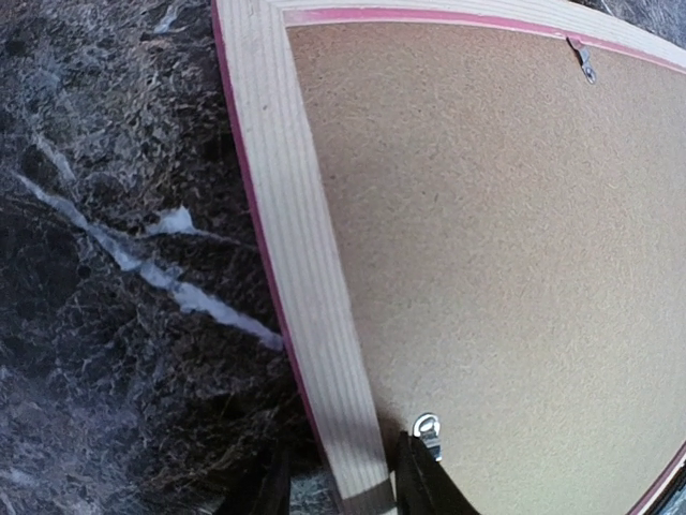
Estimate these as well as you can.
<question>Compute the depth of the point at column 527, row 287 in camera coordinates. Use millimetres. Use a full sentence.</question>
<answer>Seen from the camera, the point at column 527, row 287 lies at a depth of 106 mm.</answer>
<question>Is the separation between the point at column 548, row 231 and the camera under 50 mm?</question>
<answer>no</answer>
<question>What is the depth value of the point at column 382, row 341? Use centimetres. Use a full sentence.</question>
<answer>The depth of the point at column 382, row 341 is 9.4 cm.</answer>
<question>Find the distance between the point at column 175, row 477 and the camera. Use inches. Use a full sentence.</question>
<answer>Looking through the camera, the point at column 175, row 477 is about 3.4 in away.</answer>
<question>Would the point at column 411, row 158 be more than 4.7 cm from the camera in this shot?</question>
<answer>yes</answer>
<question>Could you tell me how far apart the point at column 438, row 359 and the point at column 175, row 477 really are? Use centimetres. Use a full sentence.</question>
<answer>Taking depth into account, the point at column 438, row 359 and the point at column 175, row 477 are 8.4 cm apart.</answer>
